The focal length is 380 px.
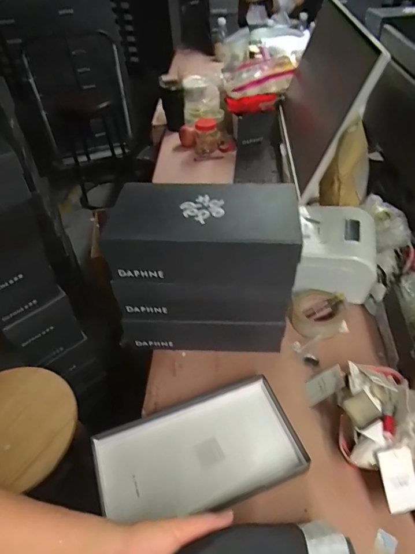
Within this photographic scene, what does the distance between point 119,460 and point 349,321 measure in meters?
0.509

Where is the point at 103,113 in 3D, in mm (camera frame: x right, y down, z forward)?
(-552, -867, 1998)

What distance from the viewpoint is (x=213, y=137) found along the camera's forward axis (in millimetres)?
1354

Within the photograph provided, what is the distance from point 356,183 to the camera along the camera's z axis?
0.903 m

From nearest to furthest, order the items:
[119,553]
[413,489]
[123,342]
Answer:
[119,553] < [413,489] < [123,342]

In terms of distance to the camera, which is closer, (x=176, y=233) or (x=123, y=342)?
(x=176, y=233)

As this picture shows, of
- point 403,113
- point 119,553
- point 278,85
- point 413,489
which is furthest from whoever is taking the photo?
point 278,85

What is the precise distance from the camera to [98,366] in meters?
1.140

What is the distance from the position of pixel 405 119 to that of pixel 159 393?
2.844ft

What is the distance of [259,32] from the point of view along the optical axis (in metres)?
2.122

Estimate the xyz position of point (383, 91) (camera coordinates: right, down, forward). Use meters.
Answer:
(0.455, -0.480, 0.976)

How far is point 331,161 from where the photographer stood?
0.813 m

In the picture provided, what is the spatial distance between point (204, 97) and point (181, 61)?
3.316 feet

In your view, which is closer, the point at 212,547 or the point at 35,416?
the point at 212,547

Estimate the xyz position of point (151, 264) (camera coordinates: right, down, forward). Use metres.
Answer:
(-0.088, -0.020, 0.593)

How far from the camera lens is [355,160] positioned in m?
0.875

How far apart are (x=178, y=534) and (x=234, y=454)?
0.253m

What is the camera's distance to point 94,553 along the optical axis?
13.03 inches

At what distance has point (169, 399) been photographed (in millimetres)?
687

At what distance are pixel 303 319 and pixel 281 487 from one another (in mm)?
313

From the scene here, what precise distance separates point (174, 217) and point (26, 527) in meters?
0.426

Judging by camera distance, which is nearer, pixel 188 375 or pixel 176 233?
pixel 176 233

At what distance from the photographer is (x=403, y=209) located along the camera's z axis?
884mm
